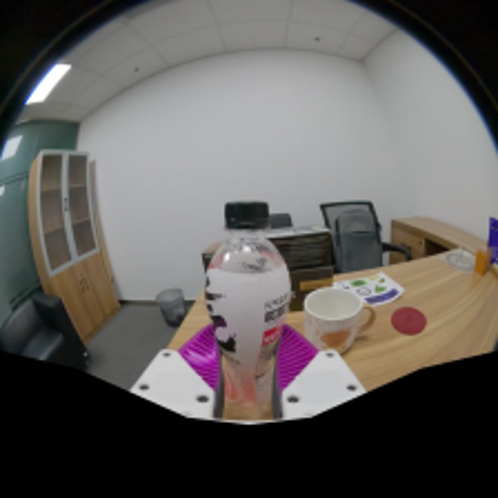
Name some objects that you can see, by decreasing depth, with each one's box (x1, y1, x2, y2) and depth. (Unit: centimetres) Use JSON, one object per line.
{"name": "mesh trash bin", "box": [156, 289, 187, 327], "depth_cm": 154.1}
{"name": "black office chair", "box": [269, 213, 293, 229], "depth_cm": 133.0}
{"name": "gray backpack", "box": [333, 209, 382, 273], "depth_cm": 103.9}
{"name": "black office chair", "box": [320, 200, 411, 273], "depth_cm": 103.8}
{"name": "white paper sheet", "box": [333, 271, 405, 307], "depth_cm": 40.0}
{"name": "white mug", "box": [305, 287, 376, 353], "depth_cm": 22.5}

